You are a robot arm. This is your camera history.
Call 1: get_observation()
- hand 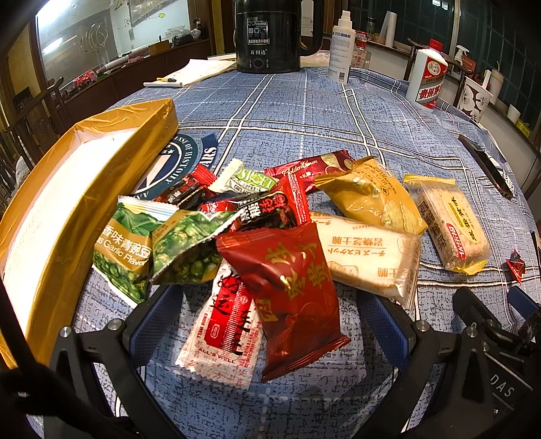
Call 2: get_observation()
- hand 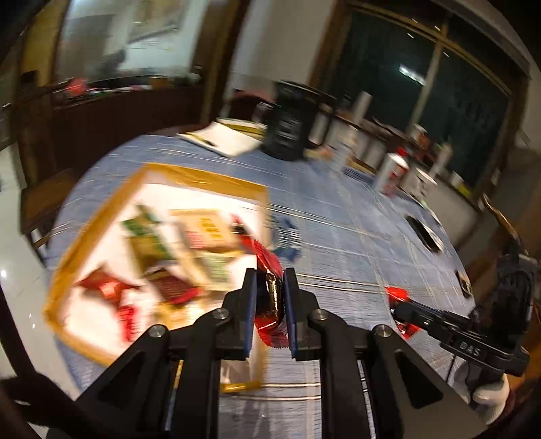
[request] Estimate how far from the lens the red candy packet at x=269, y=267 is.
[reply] 11.6 centimeters
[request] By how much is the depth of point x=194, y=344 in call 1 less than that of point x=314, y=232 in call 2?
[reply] 28.9 centimeters
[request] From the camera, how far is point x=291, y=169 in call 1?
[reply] 15.9 centimeters
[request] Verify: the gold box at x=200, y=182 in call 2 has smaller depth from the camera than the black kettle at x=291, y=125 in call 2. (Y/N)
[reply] Y
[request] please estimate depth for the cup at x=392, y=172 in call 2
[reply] 58.3 centimeters
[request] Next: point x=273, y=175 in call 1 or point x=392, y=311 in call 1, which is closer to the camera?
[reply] point x=392, y=311 in call 1
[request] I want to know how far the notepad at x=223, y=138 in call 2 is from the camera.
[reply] 59.8 centimeters
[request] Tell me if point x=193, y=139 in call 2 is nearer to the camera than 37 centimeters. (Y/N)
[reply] N
